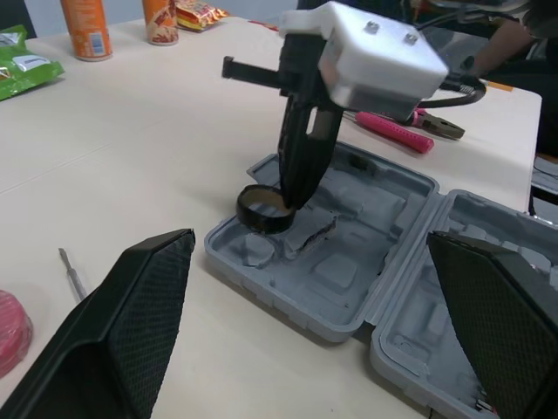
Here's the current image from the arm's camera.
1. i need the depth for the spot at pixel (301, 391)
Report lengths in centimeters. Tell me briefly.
The depth of the spot at pixel (301, 391) is 18.0 cm.
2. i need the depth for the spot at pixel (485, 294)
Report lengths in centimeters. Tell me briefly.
The depth of the spot at pixel (485, 294) is 7.4 cm.
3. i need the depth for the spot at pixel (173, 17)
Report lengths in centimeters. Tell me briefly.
The depth of the spot at pixel (173, 17) is 59.3 cm.
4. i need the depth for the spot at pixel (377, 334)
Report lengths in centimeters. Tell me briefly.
The depth of the spot at pixel (377, 334) is 19.6 cm.
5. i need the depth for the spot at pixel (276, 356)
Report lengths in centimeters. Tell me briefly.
The depth of the spot at pixel (276, 356) is 19.3 cm.
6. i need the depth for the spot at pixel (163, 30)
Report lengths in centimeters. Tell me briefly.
The depth of the spot at pixel (163, 30) is 59.3 cm.
